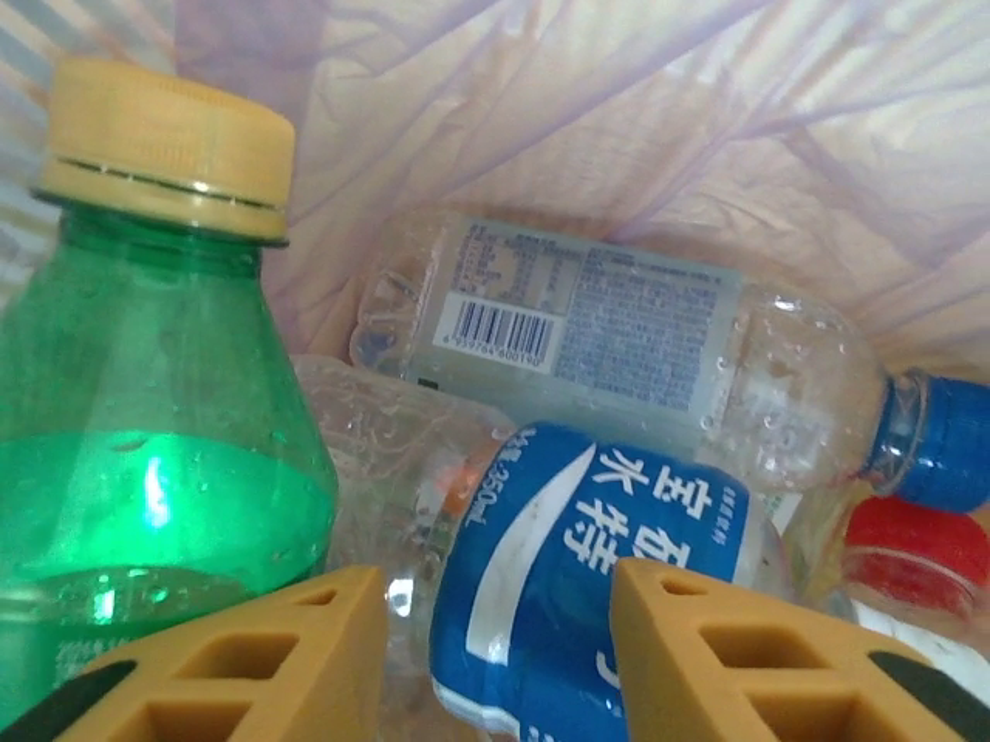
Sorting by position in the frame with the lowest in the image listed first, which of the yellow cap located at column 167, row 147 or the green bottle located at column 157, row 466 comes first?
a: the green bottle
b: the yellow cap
a
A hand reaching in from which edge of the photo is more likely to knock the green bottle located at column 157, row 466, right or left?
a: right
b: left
b
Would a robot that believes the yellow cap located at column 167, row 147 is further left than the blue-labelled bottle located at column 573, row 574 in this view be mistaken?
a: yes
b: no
b
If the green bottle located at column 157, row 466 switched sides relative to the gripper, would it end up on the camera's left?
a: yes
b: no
b
